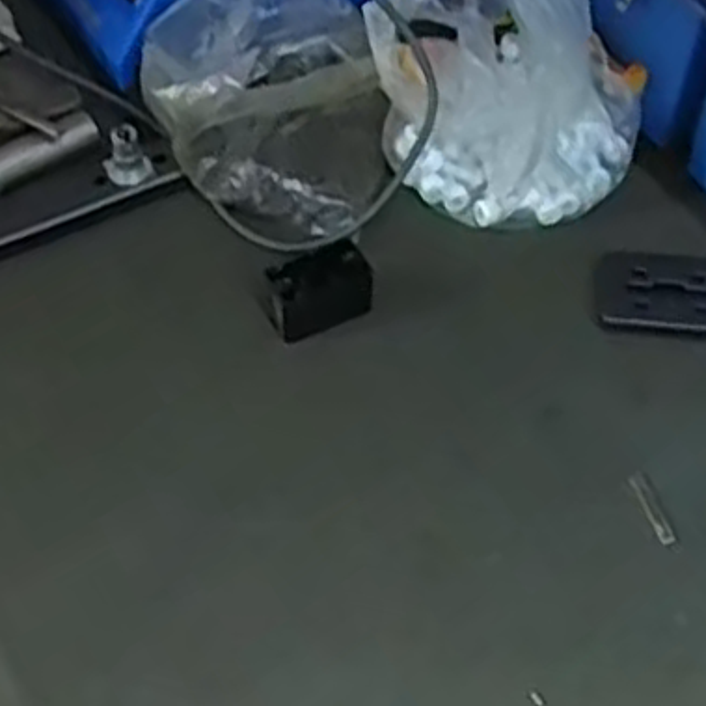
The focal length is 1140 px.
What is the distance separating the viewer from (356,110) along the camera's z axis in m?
0.662

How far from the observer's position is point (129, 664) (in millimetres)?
489

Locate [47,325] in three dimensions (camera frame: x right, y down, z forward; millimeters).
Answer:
(-161, -15, 605)

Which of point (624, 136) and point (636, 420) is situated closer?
point (636, 420)

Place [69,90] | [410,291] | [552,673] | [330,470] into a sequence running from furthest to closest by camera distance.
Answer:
[69,90]
[410,291]
[330,470]
[552,673]

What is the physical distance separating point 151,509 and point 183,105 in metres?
0.212

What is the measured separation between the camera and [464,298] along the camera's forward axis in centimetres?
60.3

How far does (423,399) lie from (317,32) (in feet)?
0.807

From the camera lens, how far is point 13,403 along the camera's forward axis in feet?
1.884

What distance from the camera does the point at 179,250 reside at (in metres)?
0.641

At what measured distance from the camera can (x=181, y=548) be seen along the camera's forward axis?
0.520 meters

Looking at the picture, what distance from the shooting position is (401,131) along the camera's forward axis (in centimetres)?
65.4

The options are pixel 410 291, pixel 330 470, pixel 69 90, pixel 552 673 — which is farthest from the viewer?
pixel 69 90

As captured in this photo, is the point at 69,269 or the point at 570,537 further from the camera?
the point at 69,269

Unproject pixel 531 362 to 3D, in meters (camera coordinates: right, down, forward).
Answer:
(0.091, 0.005, 0.578)

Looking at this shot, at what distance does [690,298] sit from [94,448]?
1.050 ft

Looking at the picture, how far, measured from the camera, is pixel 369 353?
586 millimetres

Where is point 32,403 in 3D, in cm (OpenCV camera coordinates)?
(-15.9, 2.5, 57.3)

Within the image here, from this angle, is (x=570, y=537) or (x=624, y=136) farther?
(x=624, y=136)

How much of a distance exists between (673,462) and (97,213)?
33.9 centimetres

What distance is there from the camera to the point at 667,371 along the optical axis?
0.583m

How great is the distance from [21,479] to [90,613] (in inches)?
3.17

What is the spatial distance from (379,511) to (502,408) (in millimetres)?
83
